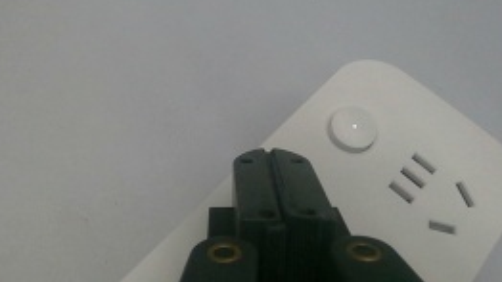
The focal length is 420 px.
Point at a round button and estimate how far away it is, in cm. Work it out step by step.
Position in the image: (353, 127)
Endpoints: (335, 112), (369, 146)
Apparent size = √((369 - 335)² + (146 - 112)²) = 48 px
Real size ≈ 1.4 cm
Depth = focal length · real size / apparent size = 420 · 1.4 / 48 = 12.2 cm
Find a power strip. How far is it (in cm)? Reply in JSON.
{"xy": [420, 177], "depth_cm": 12.2}
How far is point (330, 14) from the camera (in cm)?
19.1
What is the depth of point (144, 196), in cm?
14.7
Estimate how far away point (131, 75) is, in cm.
16.7
